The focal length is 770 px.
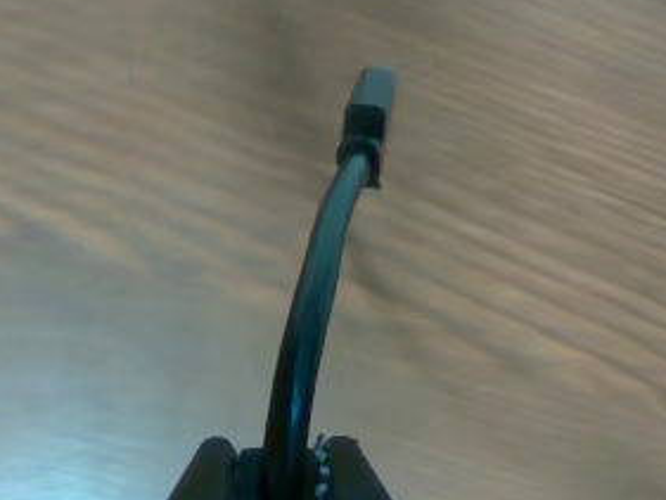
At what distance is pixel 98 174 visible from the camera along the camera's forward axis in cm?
32.9

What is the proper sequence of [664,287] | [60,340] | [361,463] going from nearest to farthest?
[361,463] → [60,340] → [664,287]

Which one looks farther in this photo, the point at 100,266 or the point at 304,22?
the point at 304,22

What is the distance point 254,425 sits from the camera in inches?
13.19

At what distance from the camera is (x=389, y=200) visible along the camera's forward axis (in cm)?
35.4

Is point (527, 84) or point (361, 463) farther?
point (527, 84)

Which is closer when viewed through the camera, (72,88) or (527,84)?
(72,88)

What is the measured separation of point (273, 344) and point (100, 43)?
0.154m

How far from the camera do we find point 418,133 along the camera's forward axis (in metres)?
0.358

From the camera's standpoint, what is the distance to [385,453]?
34.6 centimetres

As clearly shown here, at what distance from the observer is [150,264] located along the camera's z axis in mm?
331

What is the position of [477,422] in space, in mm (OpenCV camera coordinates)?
(64, 77, 355)

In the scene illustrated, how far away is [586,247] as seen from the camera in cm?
37.1

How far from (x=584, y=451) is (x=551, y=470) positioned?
0.060ft

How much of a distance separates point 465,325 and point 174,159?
151 millimetres

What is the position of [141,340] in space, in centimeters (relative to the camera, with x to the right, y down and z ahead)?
(-8.3, 3.8, 32.8)

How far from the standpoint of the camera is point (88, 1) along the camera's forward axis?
1.092 feet

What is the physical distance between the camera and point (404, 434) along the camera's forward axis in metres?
0.348

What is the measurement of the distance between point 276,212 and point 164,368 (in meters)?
0.083

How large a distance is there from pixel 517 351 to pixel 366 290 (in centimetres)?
7.6

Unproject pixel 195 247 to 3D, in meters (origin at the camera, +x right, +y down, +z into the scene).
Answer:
(-0.061, -0.001, 0.335)

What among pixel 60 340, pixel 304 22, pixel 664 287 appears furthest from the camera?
pixel 664 287

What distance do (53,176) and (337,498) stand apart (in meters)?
0.279
